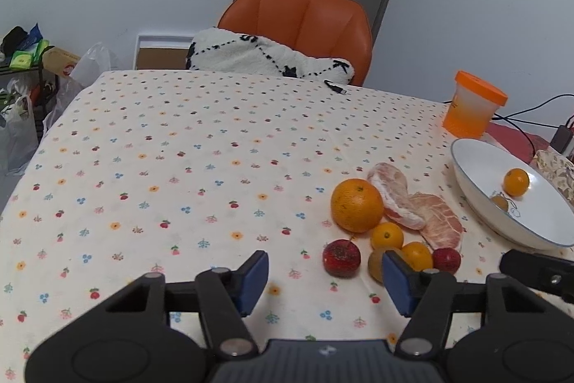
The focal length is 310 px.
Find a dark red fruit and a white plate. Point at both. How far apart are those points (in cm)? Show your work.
Dark red fruit: pixel (341, 258), depth ~ 19.7 cm
White plate: pixel (544, 216), depth ~ 34.6 cm
Difference across the image ~ 29.1 cm
Depth difference = 34.6 - 19.7 = 14.9 cm
Distance = sqrt(difference across the image**2 + depth difference**2) = sqrt(29.1**2 + 14.9**2) = 32.7 cm
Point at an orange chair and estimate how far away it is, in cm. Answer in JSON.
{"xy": [300, 19], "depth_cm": 88.4}
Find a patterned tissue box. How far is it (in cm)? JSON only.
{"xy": [564, 176], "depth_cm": 41.4}
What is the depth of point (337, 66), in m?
0.84
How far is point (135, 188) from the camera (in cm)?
21.1
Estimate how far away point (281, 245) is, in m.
0.21
